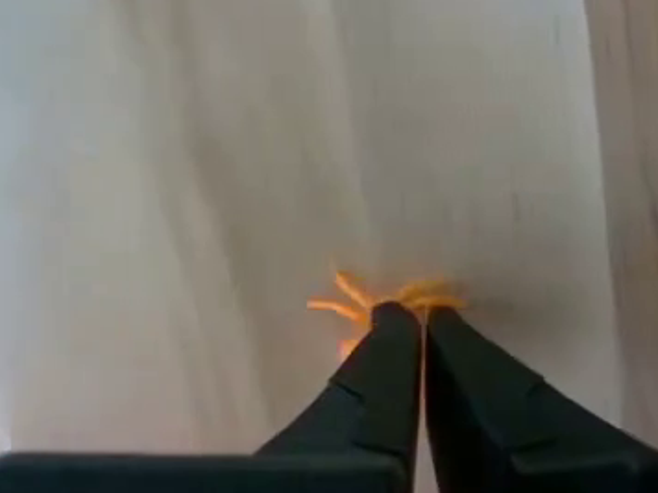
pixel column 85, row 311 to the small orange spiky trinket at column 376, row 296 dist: 2.4 inches
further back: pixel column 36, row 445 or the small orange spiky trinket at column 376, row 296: pixel column 36, row 445
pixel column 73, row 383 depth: 5.3 inches
